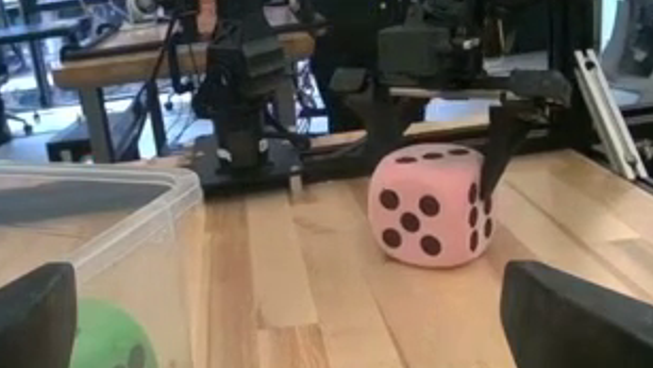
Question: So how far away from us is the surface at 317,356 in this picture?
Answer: It's 45.1 cm away.

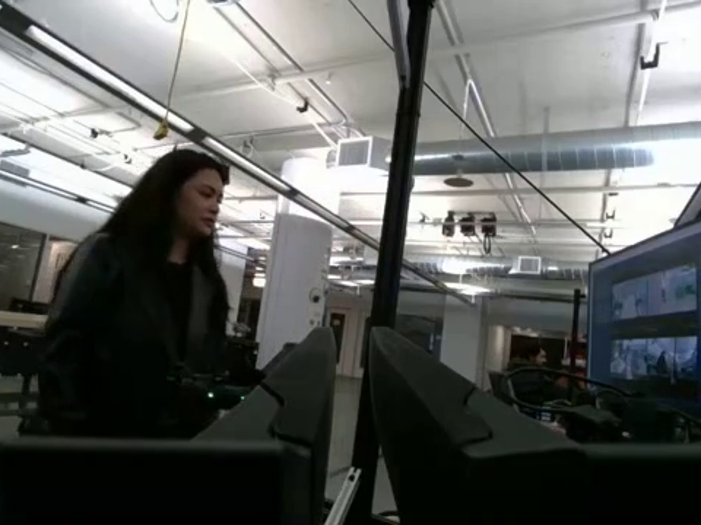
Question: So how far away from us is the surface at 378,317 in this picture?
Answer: It's 83.0 cm away.

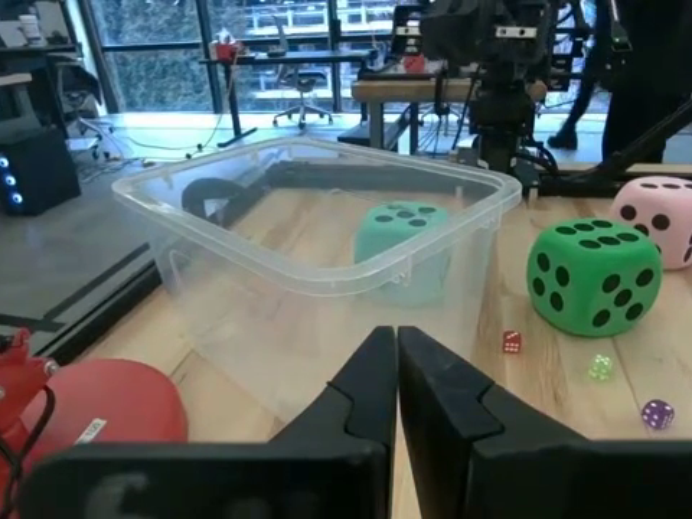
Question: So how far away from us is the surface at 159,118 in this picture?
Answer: It's 496.9 cm away.

